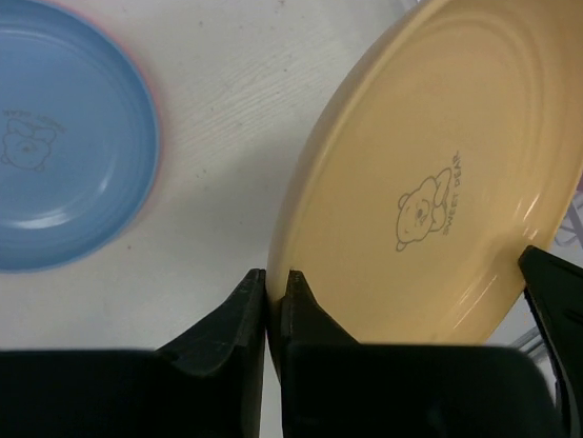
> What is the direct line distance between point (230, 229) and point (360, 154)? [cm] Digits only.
23.9
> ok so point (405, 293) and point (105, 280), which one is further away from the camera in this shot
point (105, 280)
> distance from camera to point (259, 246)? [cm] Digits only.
38.3
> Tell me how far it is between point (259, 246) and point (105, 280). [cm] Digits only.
13.8
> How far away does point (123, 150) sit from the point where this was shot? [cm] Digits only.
32.5
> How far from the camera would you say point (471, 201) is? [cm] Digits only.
21.1
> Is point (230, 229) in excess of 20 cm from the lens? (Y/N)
Y
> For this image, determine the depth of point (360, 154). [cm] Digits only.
15.2
